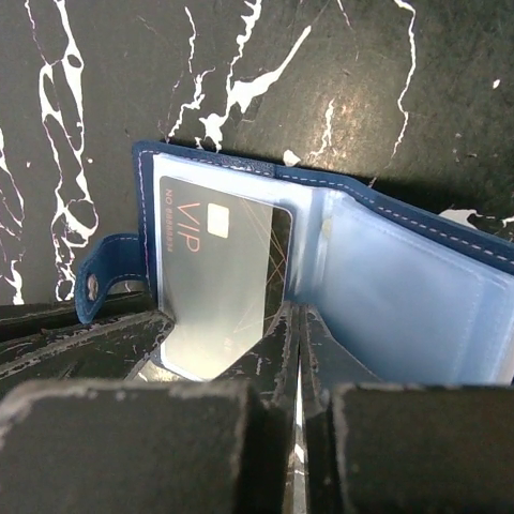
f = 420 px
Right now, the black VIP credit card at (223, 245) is 3.7 centimeters from the gripper tips.
